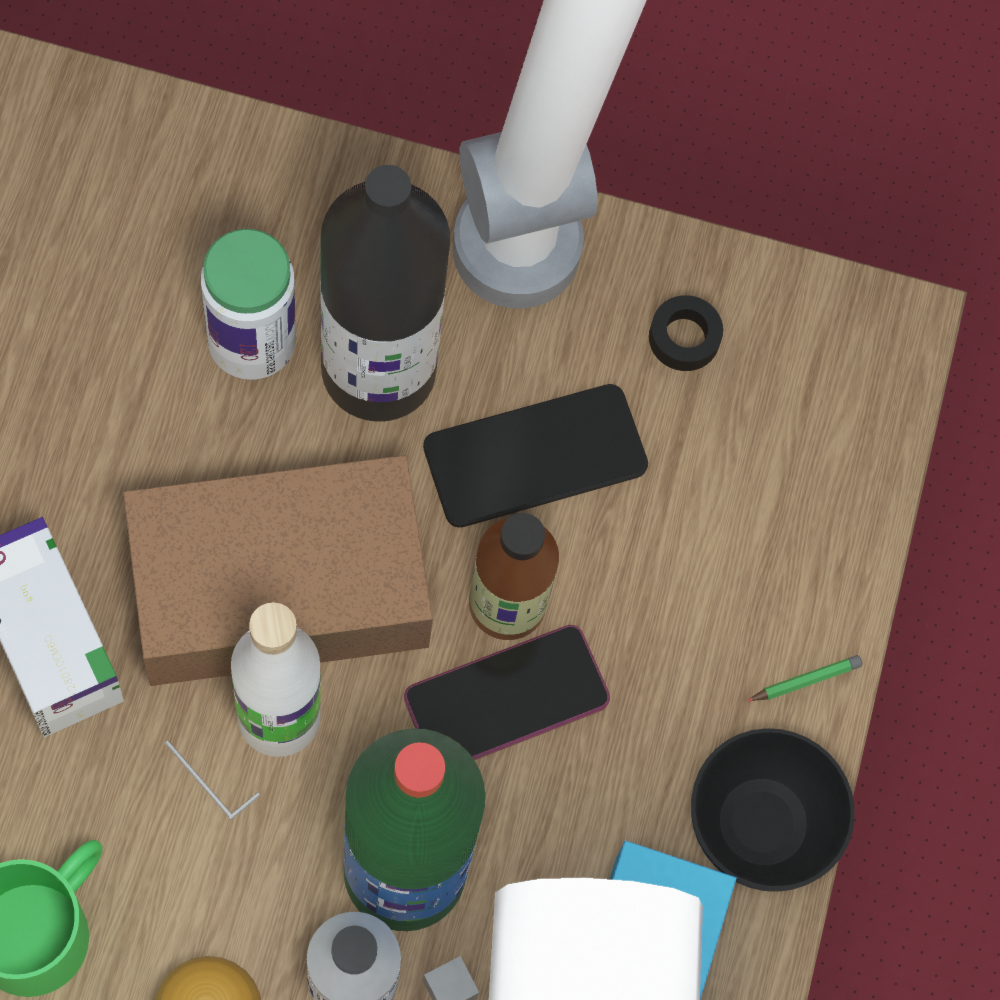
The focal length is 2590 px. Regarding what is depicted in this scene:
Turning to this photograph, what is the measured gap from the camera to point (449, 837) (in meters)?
1.606

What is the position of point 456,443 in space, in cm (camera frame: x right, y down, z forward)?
(-3.3, -4.3, 195.0)

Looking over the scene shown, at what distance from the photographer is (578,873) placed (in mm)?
1855

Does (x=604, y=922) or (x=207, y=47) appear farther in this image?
(x=207, y=47)

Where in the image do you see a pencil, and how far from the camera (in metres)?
(808, 678), 1.905 metres

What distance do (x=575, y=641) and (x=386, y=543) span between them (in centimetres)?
16.4

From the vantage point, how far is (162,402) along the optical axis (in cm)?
195.4

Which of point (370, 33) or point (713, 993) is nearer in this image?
point (713, 993)

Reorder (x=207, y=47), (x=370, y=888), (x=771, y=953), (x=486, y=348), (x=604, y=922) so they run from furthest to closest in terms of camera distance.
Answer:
1. (x=207, y=47)
2. (x=486, y=348)
3. (x=771, y=953)
4. (x=370, y=888)
5. (x=604, y=922)

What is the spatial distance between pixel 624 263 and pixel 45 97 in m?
0.473

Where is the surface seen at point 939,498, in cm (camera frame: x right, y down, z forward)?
(50.5, -0.2, 298.0)

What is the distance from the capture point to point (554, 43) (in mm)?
1579

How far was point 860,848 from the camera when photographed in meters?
2.837

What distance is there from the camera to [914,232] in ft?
10.142

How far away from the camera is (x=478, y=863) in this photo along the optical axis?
1853 millimetres

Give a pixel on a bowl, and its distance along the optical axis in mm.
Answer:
[772, 809], 1875 mm

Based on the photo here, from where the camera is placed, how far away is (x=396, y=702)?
6.195ft

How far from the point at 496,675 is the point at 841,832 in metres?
0.273

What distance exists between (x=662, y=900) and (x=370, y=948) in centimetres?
58.2
